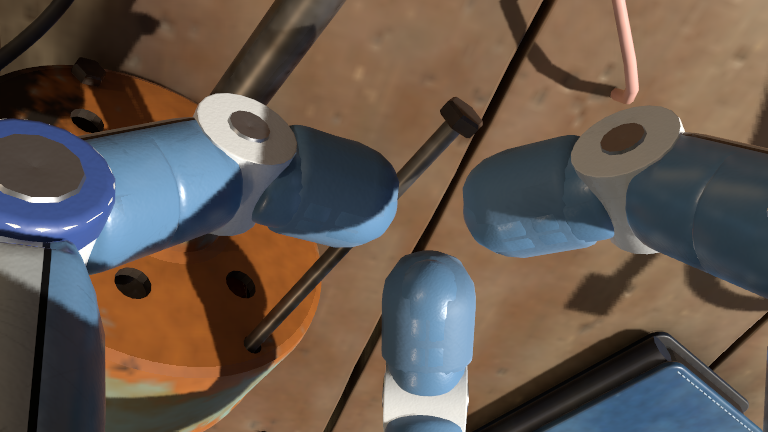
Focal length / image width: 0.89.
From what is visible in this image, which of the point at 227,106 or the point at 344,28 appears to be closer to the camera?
the point at 227,106

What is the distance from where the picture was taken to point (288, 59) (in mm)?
149

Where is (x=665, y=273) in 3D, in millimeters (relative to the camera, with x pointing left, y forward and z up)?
(-112, 273, -23)

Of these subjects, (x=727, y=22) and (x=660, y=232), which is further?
(x=727, y=22)

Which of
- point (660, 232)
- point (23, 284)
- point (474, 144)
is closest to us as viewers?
point (23, 284)

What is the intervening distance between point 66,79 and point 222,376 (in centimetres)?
9.4

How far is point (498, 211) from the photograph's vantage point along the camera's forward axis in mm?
108

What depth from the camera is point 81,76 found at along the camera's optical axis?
0.189 meters

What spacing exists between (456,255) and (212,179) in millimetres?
180

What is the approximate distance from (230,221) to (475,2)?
12.4cm

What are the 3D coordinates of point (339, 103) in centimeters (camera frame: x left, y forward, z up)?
(1.4, 22.1, 3.6)

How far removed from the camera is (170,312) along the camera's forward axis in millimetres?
159

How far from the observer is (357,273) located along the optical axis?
270mm

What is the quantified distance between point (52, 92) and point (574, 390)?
23.9 centimetres

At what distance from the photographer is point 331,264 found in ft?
0.502

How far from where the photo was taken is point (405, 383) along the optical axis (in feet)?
0.430

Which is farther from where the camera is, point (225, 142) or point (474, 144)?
point (474, 144)

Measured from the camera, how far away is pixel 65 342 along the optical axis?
0.211 feet

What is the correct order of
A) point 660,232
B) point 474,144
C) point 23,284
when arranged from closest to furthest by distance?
point 23,284
point 660,232
point 474,144

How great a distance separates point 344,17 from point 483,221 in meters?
0.113

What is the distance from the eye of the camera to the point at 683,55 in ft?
0.695

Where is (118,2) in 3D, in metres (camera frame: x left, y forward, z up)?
(0.077, 0.199, 0.062)
